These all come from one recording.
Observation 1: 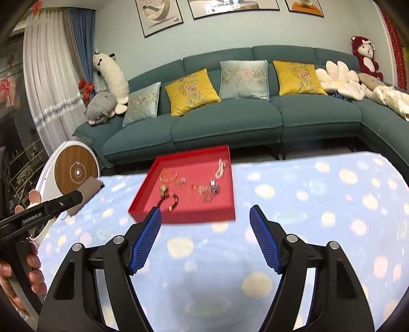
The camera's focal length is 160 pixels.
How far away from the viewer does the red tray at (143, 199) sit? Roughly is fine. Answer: ~40 centimeters
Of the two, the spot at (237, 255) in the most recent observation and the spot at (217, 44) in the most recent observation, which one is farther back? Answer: the spot at (217, 44) in the most recent observation
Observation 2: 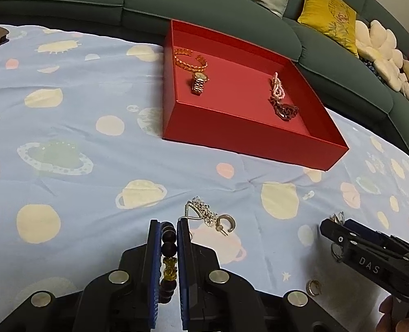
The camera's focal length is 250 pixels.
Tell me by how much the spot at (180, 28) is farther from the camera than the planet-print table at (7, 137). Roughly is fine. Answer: ~20 centimeters
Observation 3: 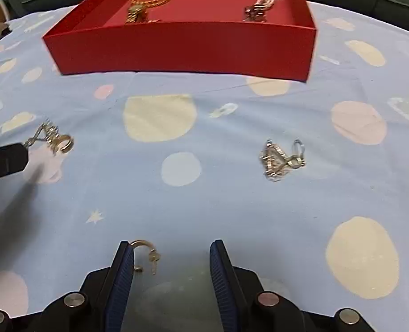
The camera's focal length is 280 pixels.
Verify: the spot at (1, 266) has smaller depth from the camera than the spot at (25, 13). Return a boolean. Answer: true
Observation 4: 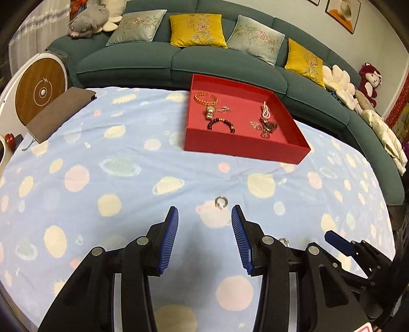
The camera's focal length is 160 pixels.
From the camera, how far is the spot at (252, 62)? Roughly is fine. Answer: ~82 centimeters
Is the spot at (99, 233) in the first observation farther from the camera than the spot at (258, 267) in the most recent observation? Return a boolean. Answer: true
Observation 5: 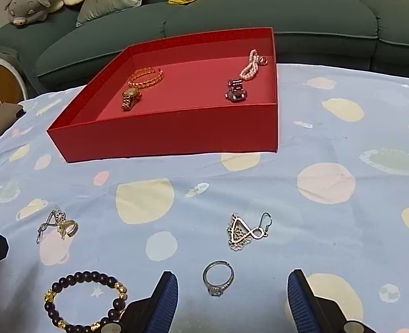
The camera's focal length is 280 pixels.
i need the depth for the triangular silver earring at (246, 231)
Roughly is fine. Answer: ~19 centimeters
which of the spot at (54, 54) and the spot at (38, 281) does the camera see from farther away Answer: the spot at (54, 54)
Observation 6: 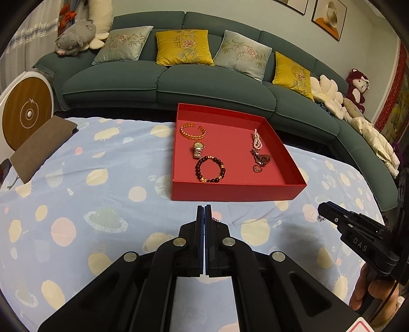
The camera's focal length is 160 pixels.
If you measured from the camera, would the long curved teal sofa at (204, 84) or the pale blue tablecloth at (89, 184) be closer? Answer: the pale blue tablecloth
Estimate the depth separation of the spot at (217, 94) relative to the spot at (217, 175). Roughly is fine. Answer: ~49 centimeters
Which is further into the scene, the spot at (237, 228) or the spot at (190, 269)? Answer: the spot at (237, 228)
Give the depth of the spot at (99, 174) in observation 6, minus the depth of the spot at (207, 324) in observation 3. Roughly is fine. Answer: 12 centimeters
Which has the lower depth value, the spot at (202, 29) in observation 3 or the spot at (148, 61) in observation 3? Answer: the spot at (202, 29) in observation 3
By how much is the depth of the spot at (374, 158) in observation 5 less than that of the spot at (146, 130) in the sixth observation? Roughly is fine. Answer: 12 centimeters
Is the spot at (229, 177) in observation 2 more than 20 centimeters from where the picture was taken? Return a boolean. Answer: true
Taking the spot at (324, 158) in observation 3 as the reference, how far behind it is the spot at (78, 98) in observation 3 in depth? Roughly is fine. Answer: ~6 centimeters
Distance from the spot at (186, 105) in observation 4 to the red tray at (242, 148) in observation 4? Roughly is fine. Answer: ~18 centimeters
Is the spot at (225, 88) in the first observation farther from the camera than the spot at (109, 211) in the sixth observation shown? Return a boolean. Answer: true
